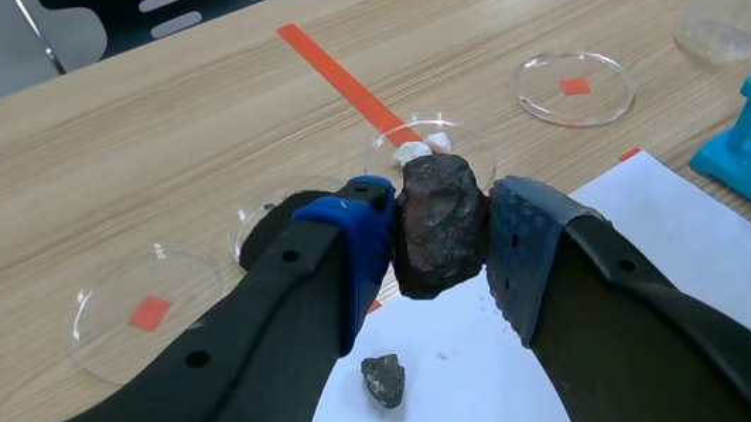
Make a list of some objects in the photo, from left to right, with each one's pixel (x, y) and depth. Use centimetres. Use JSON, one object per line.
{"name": "clear glass dish", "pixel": [132, 309], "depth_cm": 32.4}
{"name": "orange tape strip", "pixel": [149, 315], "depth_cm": 32.1}
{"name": "orange tape strip", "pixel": [362, 99], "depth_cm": 44.4}
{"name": "small gray rock", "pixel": [383, 377], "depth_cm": 26.8}
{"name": "clear glass dish", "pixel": [467, 142], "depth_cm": 40.2}
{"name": "clear glass dish", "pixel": [576, 88], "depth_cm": 43.2}

